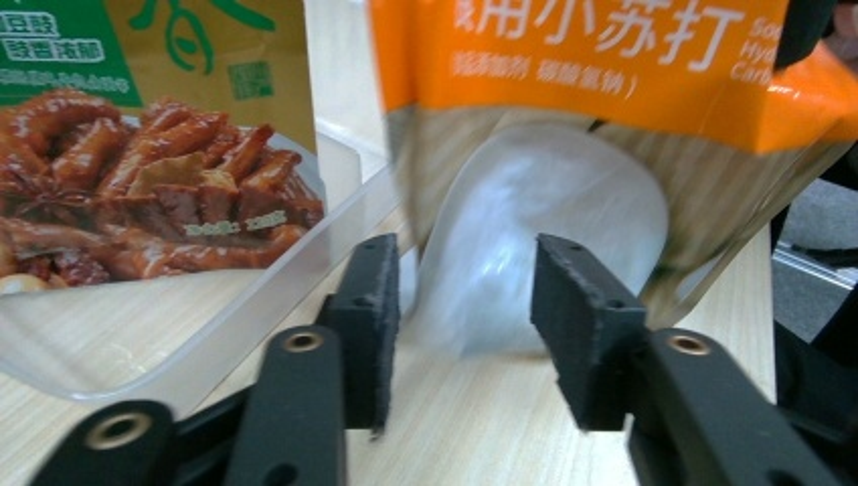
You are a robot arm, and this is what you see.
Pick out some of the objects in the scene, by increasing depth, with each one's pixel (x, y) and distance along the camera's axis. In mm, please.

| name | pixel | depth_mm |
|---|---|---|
| chicken feet snack package | [150, 138] | 162 |
| clear plastic container | [170, 341] | 201 |

